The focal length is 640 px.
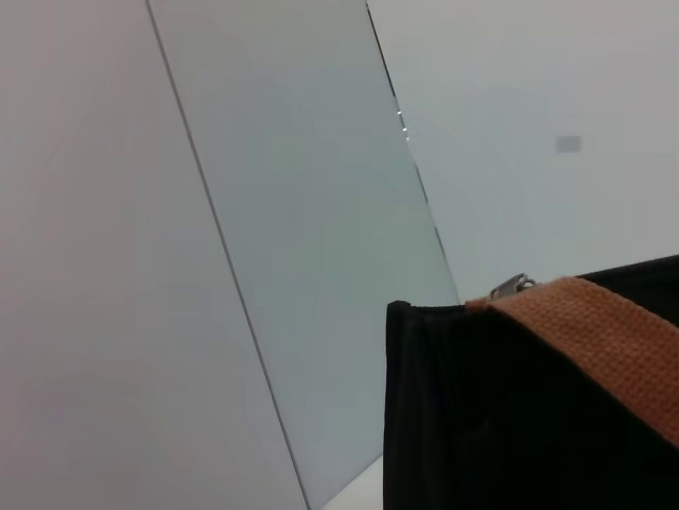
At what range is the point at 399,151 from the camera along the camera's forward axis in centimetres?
88.7

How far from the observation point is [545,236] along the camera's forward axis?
85.1 cm

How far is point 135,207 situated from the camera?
20.61 inches

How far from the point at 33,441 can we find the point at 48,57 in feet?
0.910

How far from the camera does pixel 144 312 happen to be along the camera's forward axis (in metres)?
0.509

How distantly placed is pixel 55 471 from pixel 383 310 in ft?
1.422

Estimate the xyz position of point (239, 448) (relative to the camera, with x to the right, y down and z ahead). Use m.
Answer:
(-0.080, 0.164, 0.559)

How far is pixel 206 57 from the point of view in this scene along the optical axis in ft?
2.050

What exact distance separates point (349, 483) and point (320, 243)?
0.830 feet

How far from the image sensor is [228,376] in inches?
22.23

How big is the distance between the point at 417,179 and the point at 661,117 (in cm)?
30.7

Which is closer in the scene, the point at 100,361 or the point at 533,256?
the point at 100,361

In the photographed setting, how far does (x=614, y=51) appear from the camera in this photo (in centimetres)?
78.3

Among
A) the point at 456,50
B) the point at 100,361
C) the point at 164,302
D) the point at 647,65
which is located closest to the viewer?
the point at 100,361

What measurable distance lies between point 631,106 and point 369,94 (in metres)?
0.321

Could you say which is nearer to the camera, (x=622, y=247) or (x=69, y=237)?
(x=69, y=237)

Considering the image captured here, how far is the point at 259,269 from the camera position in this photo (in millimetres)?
624

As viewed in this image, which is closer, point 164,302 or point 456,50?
point 164,302

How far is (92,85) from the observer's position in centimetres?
51.6

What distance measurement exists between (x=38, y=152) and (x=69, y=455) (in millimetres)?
213

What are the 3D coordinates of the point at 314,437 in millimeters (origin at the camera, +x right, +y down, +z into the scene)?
(-18, 176, 638)

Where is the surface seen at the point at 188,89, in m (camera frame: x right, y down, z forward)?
(-0.133, -0.155, 0.597)

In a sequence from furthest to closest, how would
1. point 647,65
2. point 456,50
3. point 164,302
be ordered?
1. point 456,50
2. point 647,65
3. point 164,302
